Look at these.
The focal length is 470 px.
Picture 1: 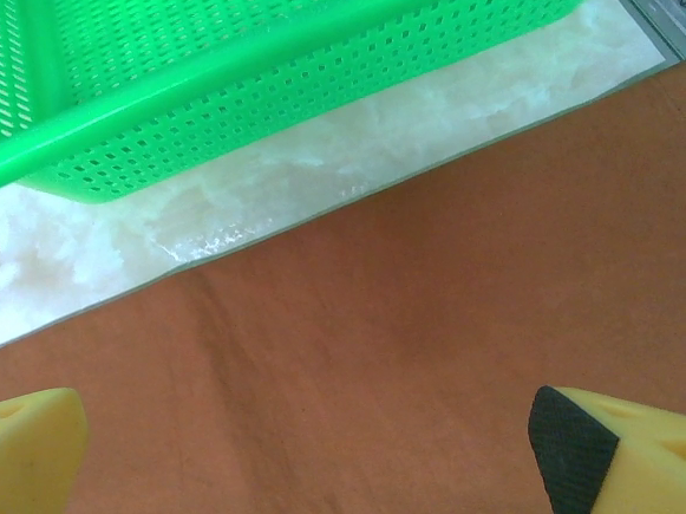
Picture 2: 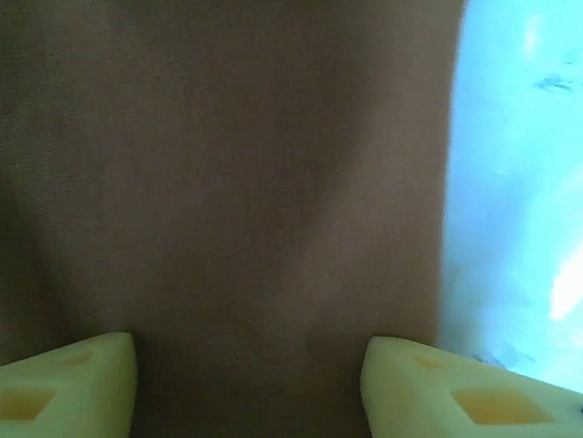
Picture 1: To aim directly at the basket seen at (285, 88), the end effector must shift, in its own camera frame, up.
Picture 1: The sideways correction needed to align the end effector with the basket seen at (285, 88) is 0.4 in left.
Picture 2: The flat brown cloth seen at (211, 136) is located 1.8 in from the end effector's fingertips.
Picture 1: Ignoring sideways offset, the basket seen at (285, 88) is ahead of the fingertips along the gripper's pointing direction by 5.2 in.
